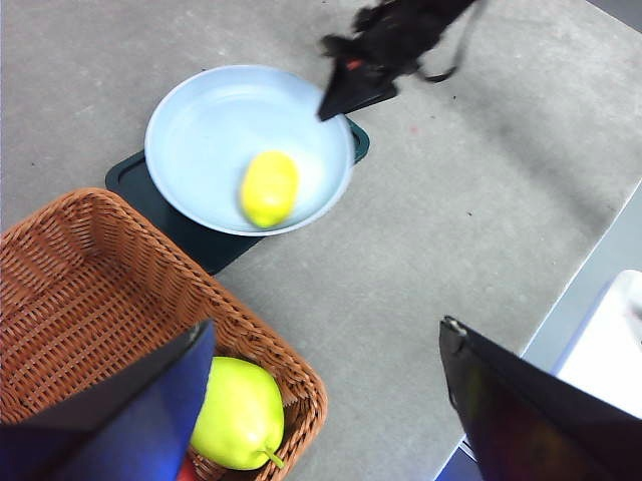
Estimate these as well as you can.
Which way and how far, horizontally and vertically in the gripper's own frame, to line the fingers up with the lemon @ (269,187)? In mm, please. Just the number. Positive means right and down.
[-58, 35]

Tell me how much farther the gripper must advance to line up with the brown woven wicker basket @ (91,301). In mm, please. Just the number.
249

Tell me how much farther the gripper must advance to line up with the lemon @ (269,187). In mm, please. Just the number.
319

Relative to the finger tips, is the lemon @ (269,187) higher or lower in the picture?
Higher.

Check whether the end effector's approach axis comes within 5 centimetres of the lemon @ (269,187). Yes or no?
No.

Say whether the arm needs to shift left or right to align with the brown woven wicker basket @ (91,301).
left

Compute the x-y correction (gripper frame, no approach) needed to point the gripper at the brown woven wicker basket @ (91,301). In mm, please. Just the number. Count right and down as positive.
[-211, 121]

